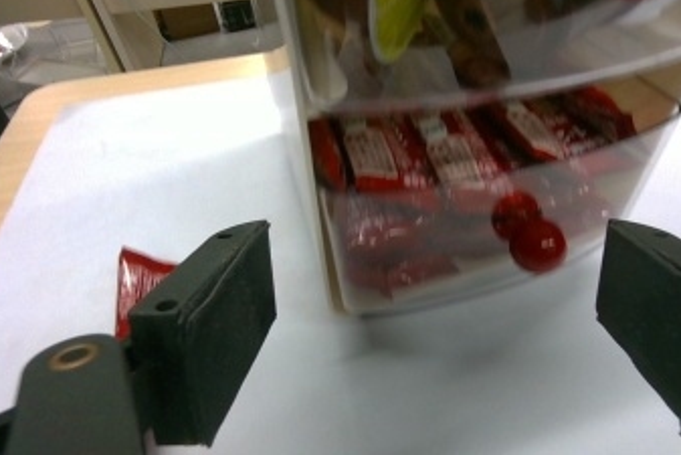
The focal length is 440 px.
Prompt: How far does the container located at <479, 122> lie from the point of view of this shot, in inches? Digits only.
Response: 6.0

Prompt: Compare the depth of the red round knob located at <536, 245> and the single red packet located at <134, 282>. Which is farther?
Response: single red packet

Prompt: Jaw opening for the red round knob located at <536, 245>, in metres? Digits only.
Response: 0.016

